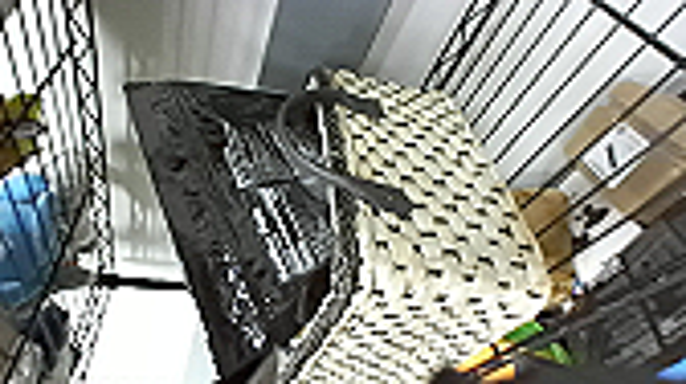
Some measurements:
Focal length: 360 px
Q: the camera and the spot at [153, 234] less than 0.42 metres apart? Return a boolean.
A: false
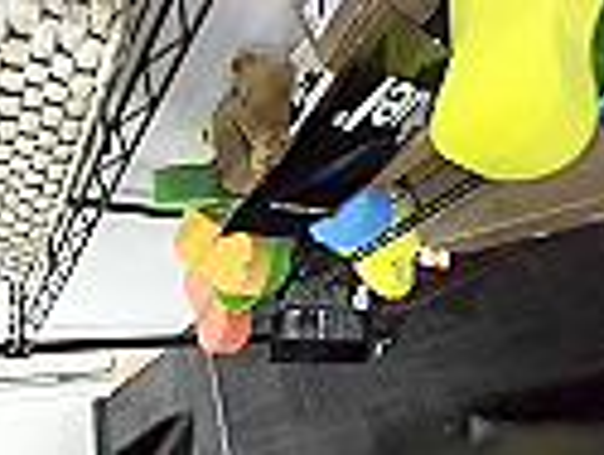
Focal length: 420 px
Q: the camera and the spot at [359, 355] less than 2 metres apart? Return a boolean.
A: true
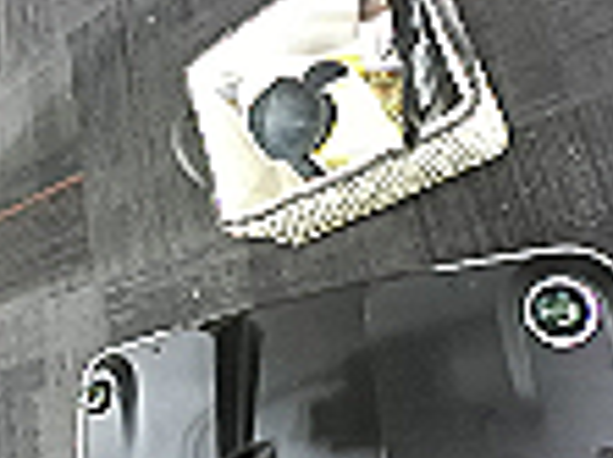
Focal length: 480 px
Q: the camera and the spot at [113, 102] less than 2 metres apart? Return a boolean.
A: true
